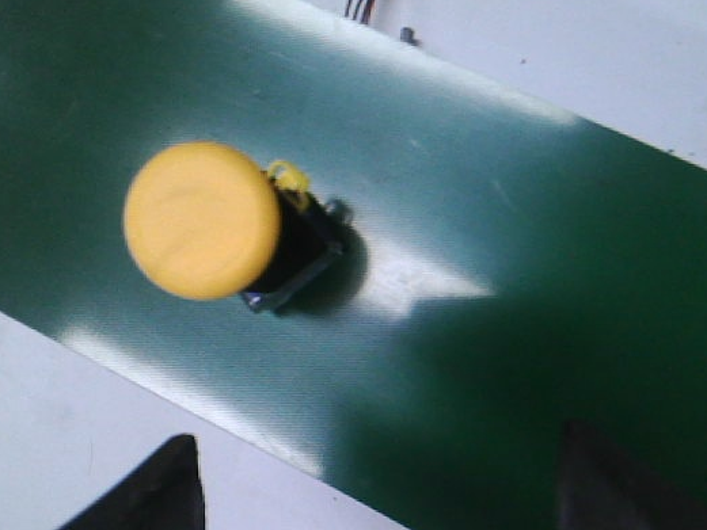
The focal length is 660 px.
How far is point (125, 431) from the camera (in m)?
0.301
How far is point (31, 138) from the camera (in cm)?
23.9
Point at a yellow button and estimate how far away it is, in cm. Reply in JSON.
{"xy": [202, 221], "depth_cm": 15.0}
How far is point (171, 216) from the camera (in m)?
0.151
